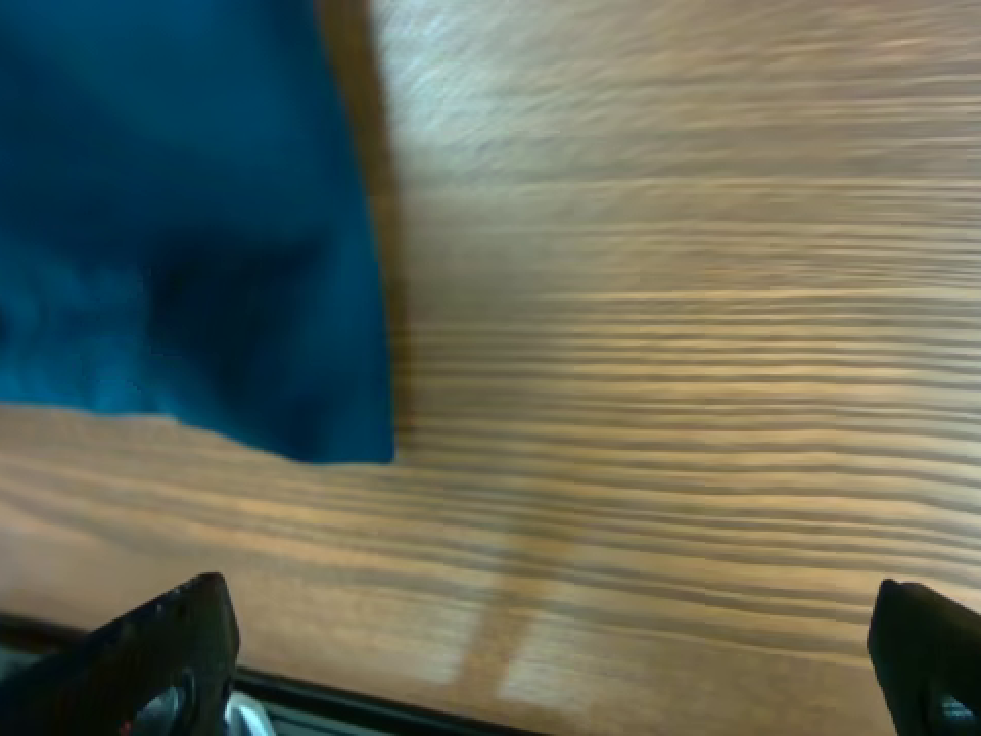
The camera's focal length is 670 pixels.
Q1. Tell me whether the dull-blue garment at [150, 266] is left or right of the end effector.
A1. Left.

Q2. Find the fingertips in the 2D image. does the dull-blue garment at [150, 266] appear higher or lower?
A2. Higher.

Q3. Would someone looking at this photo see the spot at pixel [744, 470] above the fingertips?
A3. Yes.

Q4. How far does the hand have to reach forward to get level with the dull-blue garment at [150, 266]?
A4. 0.191 m.

